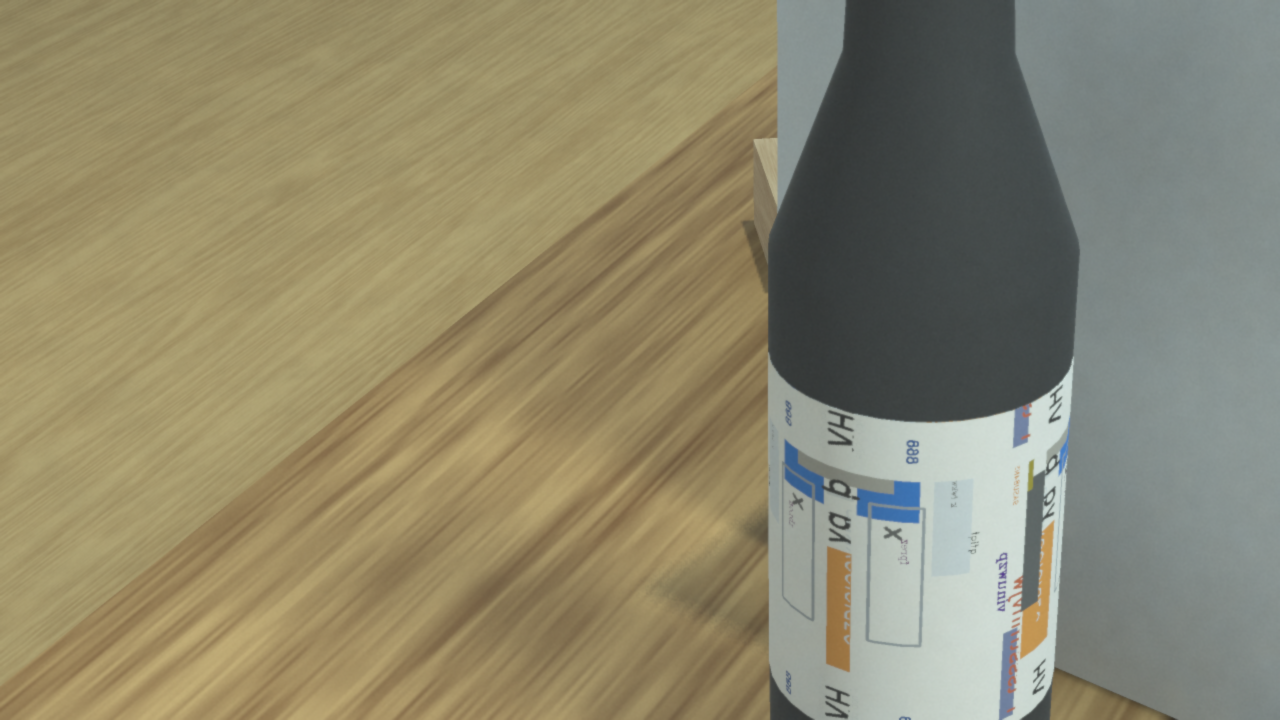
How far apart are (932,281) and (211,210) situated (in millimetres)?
1893

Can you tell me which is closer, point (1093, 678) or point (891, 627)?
point (891, 627)

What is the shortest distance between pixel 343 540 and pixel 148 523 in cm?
118.4

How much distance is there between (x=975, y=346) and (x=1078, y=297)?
0.091 metres

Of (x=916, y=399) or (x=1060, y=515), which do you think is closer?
(x=916, y=399)

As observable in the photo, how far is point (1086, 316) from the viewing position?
0.527 metres

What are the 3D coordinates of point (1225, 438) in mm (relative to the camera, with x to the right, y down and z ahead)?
(125, 17, 515)

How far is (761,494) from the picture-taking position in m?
0.648

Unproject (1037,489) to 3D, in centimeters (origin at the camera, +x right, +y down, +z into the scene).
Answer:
(7.7, 2.5, 46.7)

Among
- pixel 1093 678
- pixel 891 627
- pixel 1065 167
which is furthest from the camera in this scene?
pixel 1093 678

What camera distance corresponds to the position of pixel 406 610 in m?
0.604

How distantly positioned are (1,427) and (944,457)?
1567 mm

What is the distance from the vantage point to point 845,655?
1.577 ft

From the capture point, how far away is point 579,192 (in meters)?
2.282

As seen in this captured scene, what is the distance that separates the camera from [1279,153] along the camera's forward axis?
47.9 cm

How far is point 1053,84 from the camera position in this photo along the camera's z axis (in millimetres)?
509

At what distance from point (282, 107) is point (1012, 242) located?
2112mm

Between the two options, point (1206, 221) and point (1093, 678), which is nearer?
point (1206, 221)

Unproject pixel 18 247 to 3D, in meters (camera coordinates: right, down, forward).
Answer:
(-0.572, -0.103, 2.211)

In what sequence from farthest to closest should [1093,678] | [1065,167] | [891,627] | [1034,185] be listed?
[1093,678] > [1065,167] > [891,627] > [1034,185]

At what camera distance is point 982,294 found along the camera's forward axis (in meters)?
0.440

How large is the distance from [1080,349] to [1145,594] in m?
0.060

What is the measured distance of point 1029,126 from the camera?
44.4 cm
